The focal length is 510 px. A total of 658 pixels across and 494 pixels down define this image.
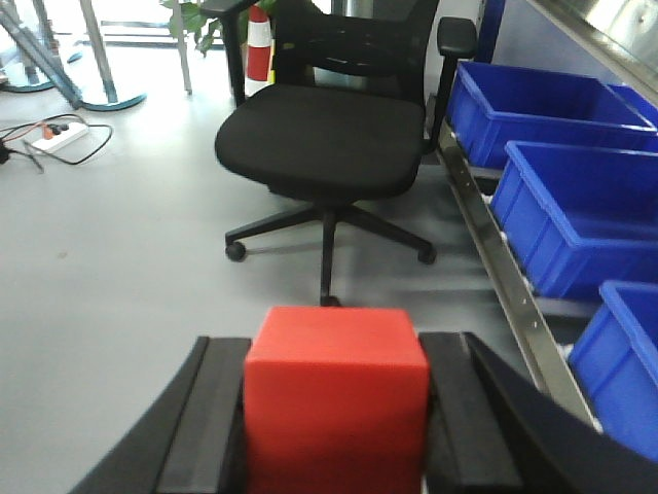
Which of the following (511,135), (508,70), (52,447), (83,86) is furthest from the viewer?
(83,86)

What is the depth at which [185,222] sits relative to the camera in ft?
5.315

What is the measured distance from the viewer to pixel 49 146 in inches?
75.66

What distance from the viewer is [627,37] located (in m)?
0.694

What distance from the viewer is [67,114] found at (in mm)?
2146

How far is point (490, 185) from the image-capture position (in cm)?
129.5

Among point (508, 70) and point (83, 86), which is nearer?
point (508, 70)

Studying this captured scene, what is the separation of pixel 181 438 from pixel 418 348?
0.045 metres

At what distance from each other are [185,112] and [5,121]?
0.716m

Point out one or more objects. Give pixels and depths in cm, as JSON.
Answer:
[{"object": "grey floor", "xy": [135, 258], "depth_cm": 147.8}, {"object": "magnetic block", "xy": [336, 395], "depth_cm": 9.0}]

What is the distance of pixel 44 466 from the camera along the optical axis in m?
0.996

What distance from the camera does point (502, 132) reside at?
4.165 ft

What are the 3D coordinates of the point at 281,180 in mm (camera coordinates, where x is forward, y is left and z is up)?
(1116, 112, 107)

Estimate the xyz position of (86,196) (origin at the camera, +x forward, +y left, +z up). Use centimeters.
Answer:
(171.3, 82.4, 11.1)

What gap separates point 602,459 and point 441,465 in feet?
0.082

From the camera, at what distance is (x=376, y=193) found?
3.662 feet

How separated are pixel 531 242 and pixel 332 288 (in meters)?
0.574

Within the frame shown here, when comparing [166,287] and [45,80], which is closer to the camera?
[166,287]
